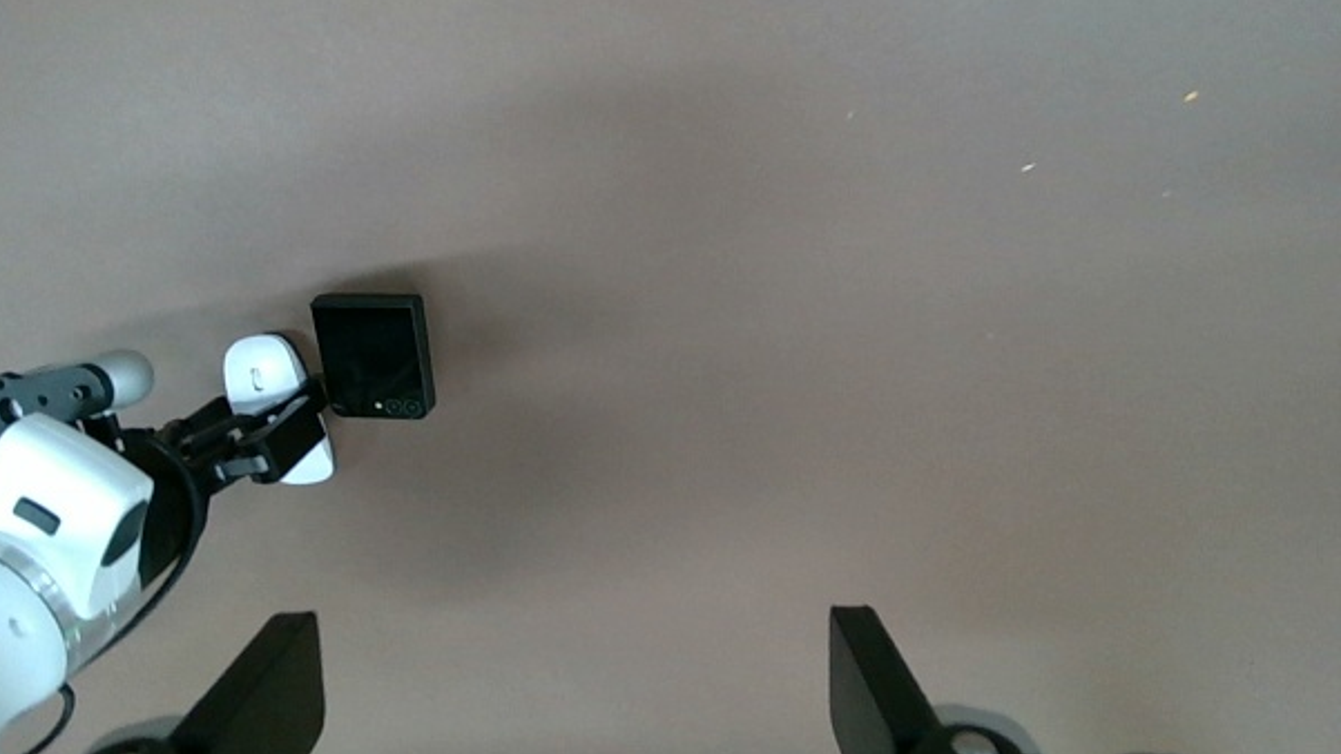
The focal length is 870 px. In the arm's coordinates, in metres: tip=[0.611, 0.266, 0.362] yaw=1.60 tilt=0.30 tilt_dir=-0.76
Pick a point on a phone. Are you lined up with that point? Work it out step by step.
Phone: at (371, 335)
Where the gripper would land: (742, 216)
Offset right in the picture ≈ -0.231 m
Offset up in the picture ≈ -0.080 m
Picture right, in the arm's axes = (cos(yaw), sin(yaw)) = (cos(1.60), sin(1.60)) = (-0.029, 1.000)
Picture up, in the arm's axes = (-sin(yaw), cos(yaw)) = (-1.000, -0.029)
Move = offset right · picture right + offset up · picture up = -0.231 · (-0.029, 1.000) + (-0.080) · (-1.000, -0.029) = (0.087, -0.229) m
Goal = tip + move = (0.611, 0.266) + (0.087, -0.229) = (0.698, 0.037) m
Distance to move = √(0.087² + (-0.229)²) = 0.245 m
Lined up (within 0.02 m)? 0.245 ≥ 0.02, so no
